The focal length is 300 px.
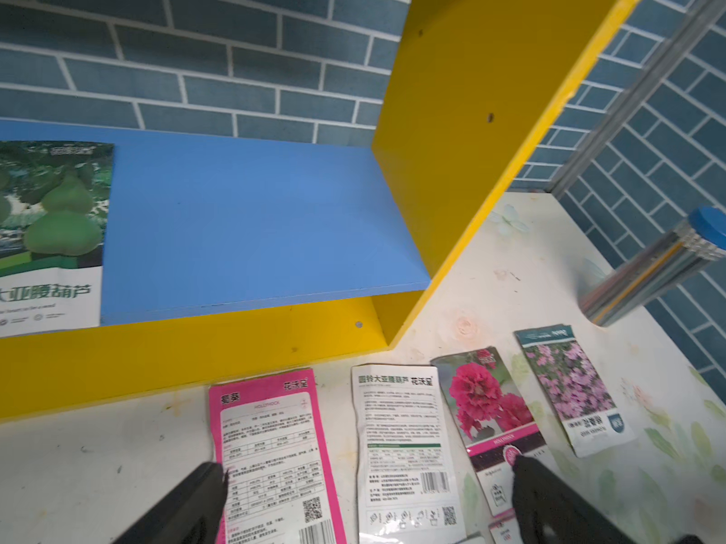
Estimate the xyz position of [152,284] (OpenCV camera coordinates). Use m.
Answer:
(-0.147, 0.009, 0.216)

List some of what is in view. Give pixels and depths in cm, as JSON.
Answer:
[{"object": "gourd bag", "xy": [21, 235], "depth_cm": 21.2}]

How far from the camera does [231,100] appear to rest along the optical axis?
45.7 cm

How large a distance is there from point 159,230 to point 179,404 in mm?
166

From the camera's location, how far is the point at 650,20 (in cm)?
54.0

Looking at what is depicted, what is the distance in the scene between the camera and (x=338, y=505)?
0.926 feet

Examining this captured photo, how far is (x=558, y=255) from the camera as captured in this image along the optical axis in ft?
2.034

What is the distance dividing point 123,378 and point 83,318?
139 millimetres

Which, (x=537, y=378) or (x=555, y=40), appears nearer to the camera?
(x=555, y=40)

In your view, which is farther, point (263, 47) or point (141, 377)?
point (263, 47)

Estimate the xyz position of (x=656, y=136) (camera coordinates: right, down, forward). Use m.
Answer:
(0.582, -0.249, 0.612)

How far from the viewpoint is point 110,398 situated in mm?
284

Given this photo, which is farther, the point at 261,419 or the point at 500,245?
the point at 500,245

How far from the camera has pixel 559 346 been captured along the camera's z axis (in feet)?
1.527

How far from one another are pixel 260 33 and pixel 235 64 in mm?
49

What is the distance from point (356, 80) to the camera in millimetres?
480

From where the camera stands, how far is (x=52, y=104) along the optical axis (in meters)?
0.405

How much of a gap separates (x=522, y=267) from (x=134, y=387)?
59.4cm
